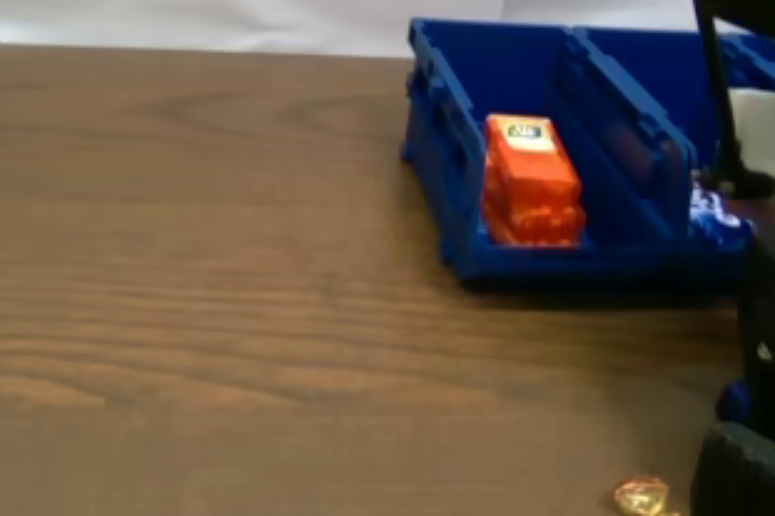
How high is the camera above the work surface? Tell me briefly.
The lens's height over the work surface is 251 mm.

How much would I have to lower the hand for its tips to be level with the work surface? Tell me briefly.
To bring its tips level with the work surface, the hand must descend 170 mm.

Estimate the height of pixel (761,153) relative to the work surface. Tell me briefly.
Measured up from the work surface, pixel (761,153) is at 112 mm.

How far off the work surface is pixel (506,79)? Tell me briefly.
Measured up from the work surface, pixel (506,79) is at 48 mm.

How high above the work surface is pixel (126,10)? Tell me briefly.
Pixel (126,10) is 29 mm above the work surface.

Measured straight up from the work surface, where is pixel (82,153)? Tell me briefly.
Measured up from the work surface, pixel (82,153) is at 0 mm.

